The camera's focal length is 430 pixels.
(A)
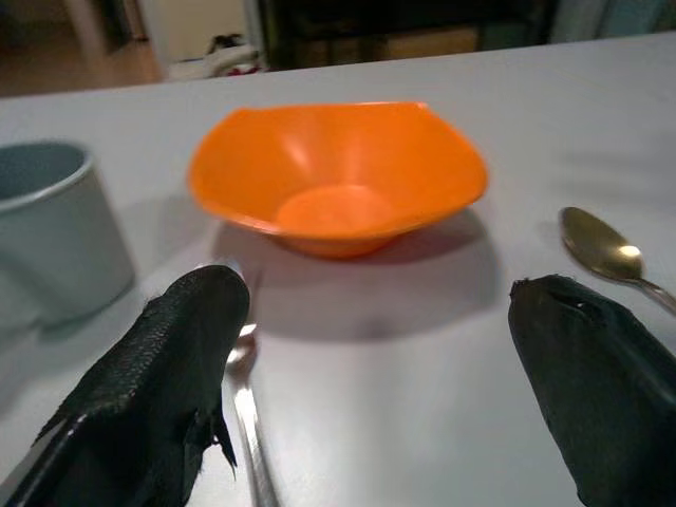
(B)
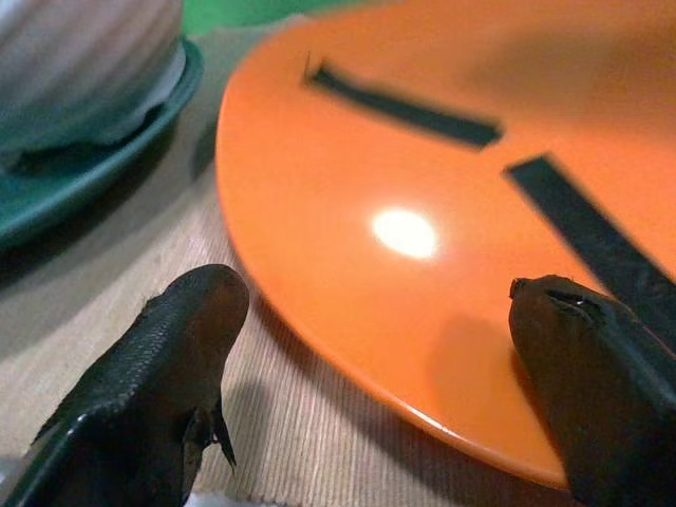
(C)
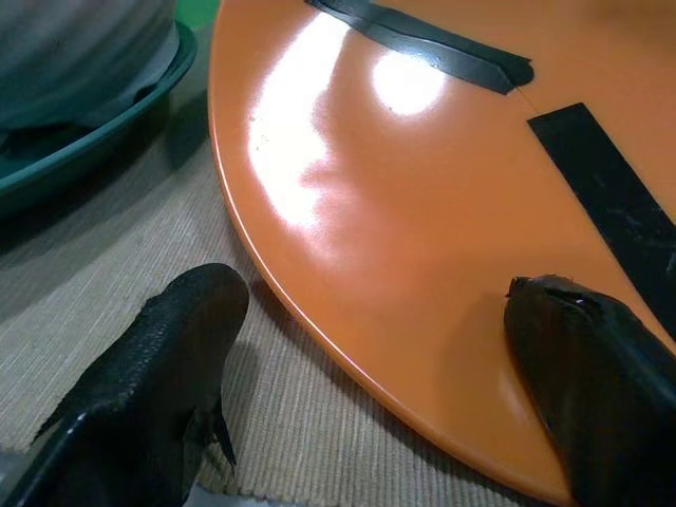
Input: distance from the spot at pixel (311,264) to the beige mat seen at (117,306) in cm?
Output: 6.0 centimeters
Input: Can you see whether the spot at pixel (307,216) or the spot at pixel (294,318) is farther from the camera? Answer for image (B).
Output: the spot at pixel (307,216)
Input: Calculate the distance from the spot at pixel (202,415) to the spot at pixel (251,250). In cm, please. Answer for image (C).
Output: 4.5 centimeters
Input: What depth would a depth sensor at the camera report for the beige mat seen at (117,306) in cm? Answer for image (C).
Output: 12.4 centimeters
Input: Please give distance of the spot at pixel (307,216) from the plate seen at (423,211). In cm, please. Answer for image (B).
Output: 3.8 centimeters
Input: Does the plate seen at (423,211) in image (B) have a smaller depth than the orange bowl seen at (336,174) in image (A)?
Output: yes
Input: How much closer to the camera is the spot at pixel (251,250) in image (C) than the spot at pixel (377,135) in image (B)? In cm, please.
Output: 5.8 centimeters
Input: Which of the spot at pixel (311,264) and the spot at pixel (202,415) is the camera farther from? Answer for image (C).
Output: the spot at pixel (311,264)
